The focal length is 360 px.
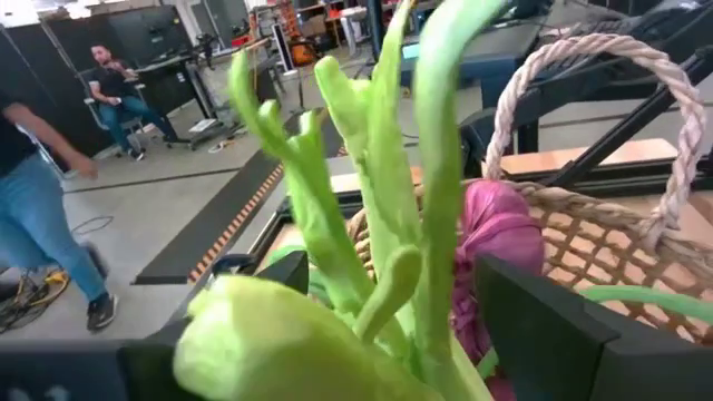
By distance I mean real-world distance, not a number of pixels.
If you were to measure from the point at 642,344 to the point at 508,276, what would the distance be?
0.101 ft

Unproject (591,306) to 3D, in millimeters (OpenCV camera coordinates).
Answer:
(45, 20, 70)

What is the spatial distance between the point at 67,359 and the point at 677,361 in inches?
2.73

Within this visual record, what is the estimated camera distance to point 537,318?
2.87 inches

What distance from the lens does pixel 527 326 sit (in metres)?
0.08

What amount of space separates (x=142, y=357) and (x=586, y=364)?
0.215 ft

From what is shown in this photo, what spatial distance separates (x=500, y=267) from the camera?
91mm

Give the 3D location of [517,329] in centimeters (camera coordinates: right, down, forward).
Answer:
(3.5, 2.8, 8.1)

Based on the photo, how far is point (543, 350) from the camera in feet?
0.23

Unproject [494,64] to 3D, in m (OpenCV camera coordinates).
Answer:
(0.333, -0.347, 0.889)

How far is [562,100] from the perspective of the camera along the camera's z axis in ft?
1.38

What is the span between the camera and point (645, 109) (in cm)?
39.7

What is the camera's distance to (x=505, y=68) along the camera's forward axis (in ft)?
2.87

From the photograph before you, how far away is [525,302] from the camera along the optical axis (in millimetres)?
77

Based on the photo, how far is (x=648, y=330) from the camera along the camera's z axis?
62mm
